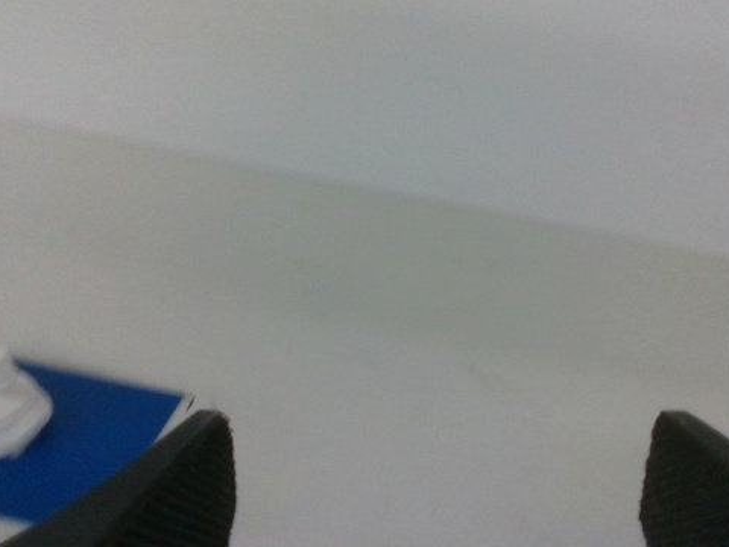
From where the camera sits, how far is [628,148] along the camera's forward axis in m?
0.60

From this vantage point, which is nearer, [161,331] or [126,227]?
[161,331]

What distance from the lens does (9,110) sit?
0.72 m

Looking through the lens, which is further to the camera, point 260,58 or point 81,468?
point 260,58

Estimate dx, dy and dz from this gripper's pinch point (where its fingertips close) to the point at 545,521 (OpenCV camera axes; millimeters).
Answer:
(83, 99, 242)

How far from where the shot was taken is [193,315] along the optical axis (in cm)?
49.2

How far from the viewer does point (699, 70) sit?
1.818 ft

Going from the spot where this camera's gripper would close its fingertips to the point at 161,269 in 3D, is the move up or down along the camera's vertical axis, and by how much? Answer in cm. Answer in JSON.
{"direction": "up", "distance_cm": 3.6}

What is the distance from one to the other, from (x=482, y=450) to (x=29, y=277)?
14.02 inches

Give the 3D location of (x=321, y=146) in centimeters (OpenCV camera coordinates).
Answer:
(-4.2, -12.2, 66.6)

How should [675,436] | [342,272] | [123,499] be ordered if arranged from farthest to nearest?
[342,272]
[675,436]
[123,499]

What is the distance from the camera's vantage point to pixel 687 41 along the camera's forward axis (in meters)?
0.55

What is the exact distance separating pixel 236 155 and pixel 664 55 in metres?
0.40

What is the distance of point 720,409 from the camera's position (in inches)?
17.24

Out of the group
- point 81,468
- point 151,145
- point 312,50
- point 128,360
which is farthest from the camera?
point 151,145

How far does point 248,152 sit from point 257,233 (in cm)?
12.9

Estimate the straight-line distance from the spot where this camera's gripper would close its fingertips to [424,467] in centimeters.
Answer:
28.1

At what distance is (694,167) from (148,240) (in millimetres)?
472

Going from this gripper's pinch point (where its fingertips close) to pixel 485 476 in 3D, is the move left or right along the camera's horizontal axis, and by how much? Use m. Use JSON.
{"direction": "right", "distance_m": 0.055}

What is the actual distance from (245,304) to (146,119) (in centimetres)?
28.4

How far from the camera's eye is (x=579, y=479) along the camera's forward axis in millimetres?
384

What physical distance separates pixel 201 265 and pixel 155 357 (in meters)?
0.11

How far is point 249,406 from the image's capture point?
420mm

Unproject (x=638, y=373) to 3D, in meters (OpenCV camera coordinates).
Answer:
(0.188, 0.068, 0.463)

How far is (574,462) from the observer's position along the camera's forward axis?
1.296 feet

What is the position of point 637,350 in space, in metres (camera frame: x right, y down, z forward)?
(0.195, 0.055, 0.484)

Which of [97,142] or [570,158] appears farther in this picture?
[97,142]
